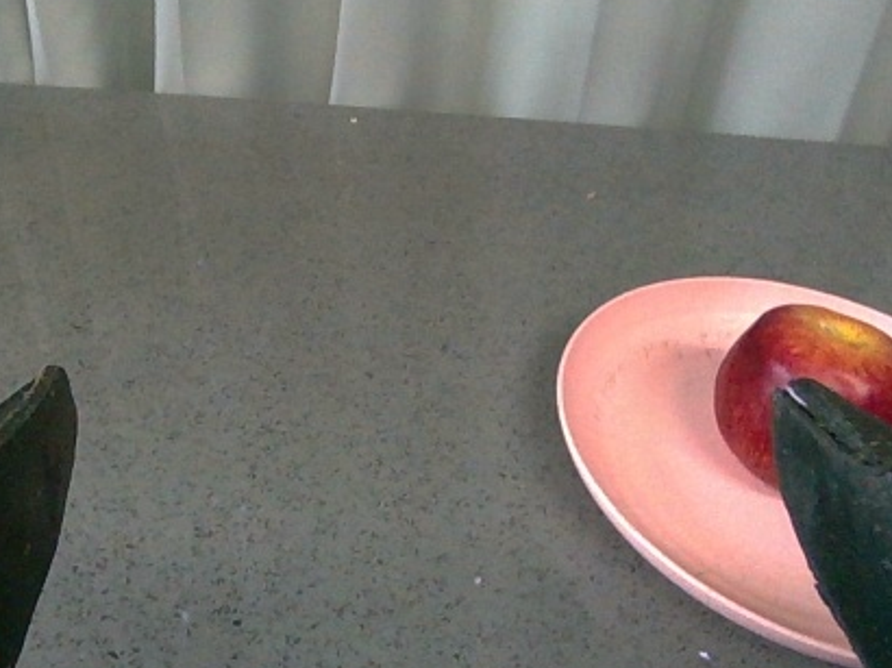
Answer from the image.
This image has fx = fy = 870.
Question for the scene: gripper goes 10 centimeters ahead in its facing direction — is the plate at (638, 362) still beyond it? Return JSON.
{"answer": true}
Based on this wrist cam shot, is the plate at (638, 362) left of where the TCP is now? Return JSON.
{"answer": false}
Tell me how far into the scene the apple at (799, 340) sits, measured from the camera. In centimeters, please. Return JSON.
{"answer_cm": 37.3}
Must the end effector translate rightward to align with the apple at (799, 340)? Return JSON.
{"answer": true}
